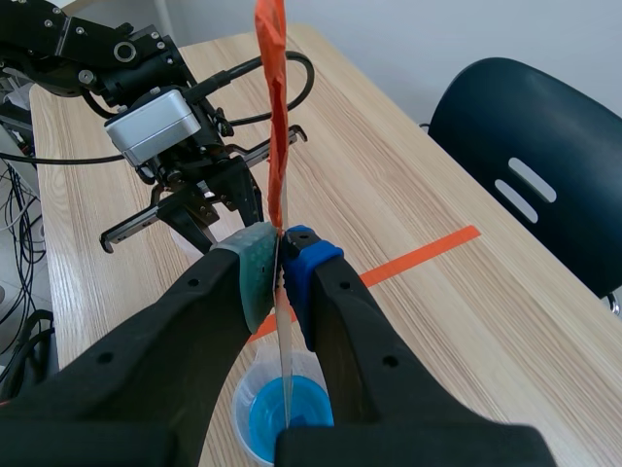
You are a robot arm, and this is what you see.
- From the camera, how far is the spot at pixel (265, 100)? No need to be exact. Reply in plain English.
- The camera is separated from the spot at pixel (265, 100) by 0.70 metres.
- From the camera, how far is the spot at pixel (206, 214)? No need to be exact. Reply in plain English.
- The camera is separated from the spot at pixel (206, 214) by 0.32 metres.
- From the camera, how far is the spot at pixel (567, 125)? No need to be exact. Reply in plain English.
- The camera is separated from the spot at pixel (567, 125) by 0.61 metres.
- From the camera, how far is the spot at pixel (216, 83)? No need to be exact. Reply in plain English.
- The camera is separated from the spot at pixel (216, 83) by 0.27 metres.
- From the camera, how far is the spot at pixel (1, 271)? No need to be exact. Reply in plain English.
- The camera is separated from the spot at pixel (1, 271) by 1.10 metres.
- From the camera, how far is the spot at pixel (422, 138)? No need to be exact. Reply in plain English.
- The camera is separated from the spot at pixel (422, 138) by 0.64 metres.
